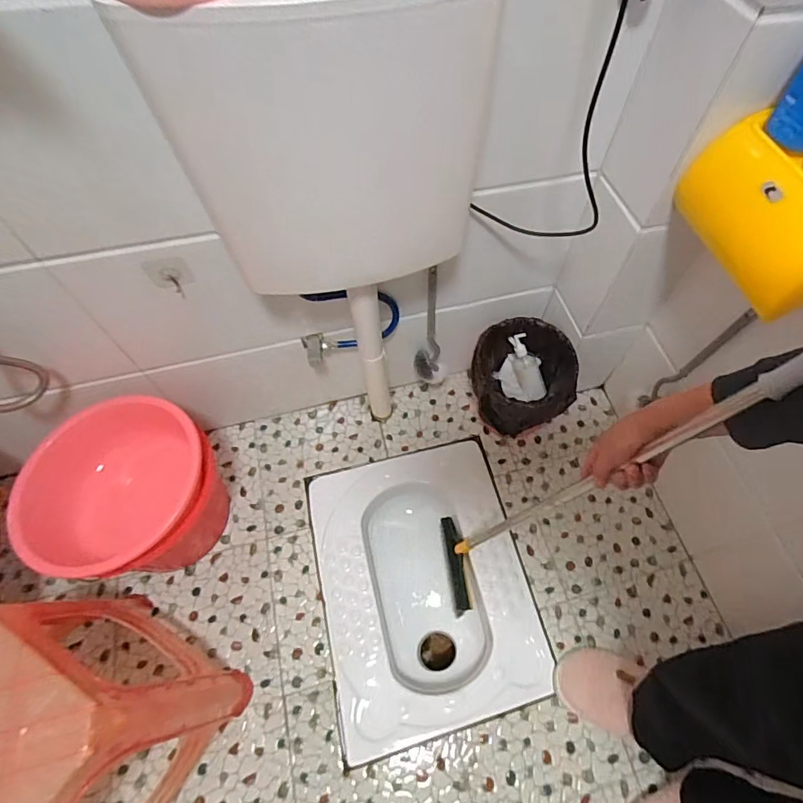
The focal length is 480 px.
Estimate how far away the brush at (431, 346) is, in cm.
105.5
